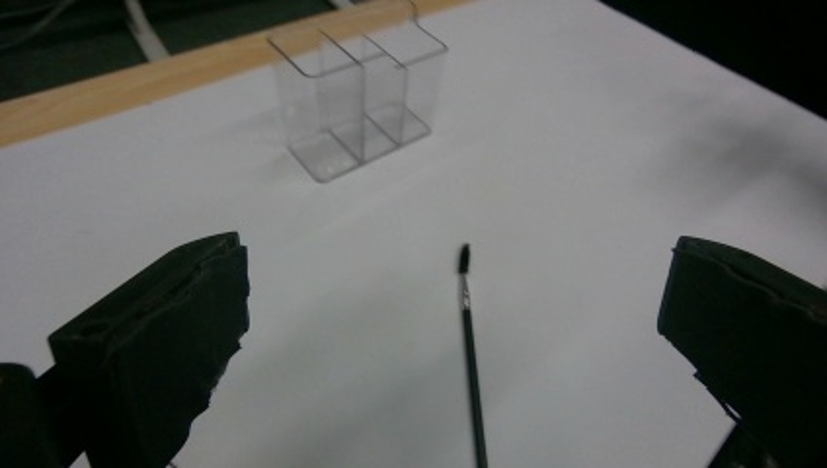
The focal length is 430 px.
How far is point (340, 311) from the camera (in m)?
0.289
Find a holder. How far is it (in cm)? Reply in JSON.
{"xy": [359, 67], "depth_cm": 29.2}
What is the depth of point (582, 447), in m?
0.253
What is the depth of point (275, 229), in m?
0.324
